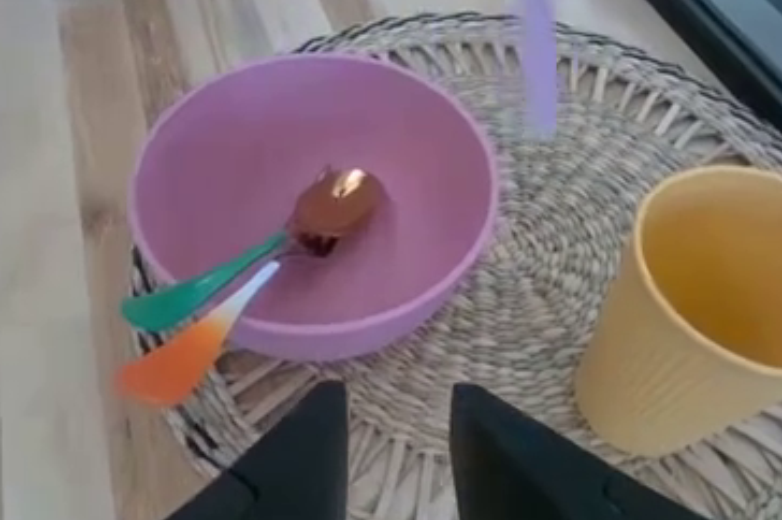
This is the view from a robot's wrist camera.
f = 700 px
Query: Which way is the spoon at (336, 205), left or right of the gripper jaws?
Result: The spoon at (336, 205)? left.
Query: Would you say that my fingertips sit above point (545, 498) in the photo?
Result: Yes.
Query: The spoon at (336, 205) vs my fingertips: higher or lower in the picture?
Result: The spoon at (336, 205) is higher in the picture.
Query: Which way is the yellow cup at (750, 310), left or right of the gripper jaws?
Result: The yellow cup at (750, 310)? right.
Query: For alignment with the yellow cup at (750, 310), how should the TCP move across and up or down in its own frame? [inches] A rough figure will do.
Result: It's 6 in right and 2 in down in the gripper's frame.
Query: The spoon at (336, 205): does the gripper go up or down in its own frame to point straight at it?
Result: In the gripper's frame, pointing straight at the spoon at (336, 205) requires the gripper to move down.
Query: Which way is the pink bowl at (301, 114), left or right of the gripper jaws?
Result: The pink bowl at (301, 114)? left.
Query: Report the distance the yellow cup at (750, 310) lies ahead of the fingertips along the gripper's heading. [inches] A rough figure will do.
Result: It's 6 in.
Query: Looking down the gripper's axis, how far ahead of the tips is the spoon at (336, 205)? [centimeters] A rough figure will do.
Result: Close to 23 cm.
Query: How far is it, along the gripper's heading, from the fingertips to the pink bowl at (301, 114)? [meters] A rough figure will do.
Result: Around 0.25 m forward.
